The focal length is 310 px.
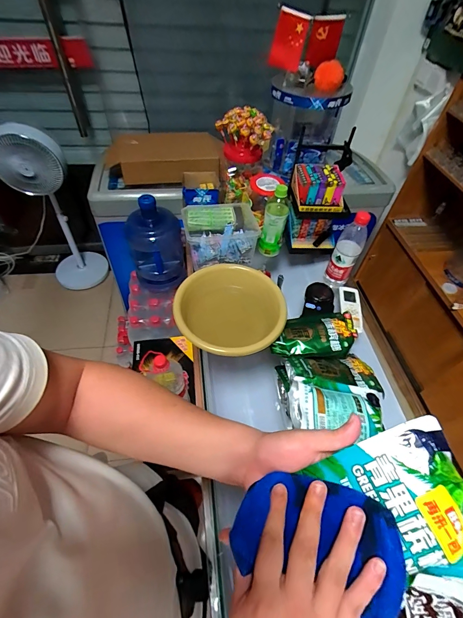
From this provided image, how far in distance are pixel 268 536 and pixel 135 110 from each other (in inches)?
73.93

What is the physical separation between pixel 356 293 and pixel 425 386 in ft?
3.149

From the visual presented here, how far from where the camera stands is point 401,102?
5.111ft

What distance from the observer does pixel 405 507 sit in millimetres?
267

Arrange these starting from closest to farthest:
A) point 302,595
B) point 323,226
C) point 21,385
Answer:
point 302,595, point 21,385, point 323,226

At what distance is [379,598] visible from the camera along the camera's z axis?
0.833ft

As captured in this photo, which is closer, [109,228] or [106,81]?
[109,228]

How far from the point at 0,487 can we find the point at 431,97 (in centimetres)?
184.1

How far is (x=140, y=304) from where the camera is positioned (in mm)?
1214

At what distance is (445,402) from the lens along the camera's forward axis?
1365 millimetres

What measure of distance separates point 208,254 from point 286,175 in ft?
1.197

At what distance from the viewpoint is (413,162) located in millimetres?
1429

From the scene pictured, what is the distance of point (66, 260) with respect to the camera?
2.003 metres

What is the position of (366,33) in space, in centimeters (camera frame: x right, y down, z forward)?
(63.3, -128.8, 144.4)

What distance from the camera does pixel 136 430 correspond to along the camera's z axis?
0.361 meters

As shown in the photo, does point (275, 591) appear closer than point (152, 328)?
Yes

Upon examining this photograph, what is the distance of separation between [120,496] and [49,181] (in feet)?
4.620

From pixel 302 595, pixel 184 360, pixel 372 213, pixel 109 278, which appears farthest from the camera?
pixel 109 278

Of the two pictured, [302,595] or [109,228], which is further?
[109,228]

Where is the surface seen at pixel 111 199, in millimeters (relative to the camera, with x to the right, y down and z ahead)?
(-436, -397, 1122)

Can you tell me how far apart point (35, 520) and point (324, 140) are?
3.386ft

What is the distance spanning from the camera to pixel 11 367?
0.916 feet

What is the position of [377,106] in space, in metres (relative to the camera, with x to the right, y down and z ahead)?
(0.750, -1.042, 1.588)
